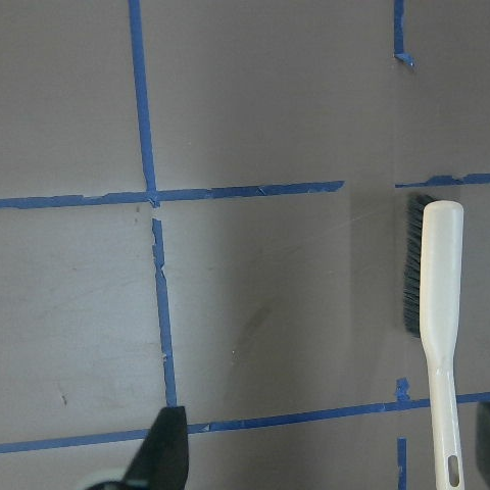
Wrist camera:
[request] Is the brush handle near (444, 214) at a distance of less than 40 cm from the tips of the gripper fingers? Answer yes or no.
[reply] Yes.
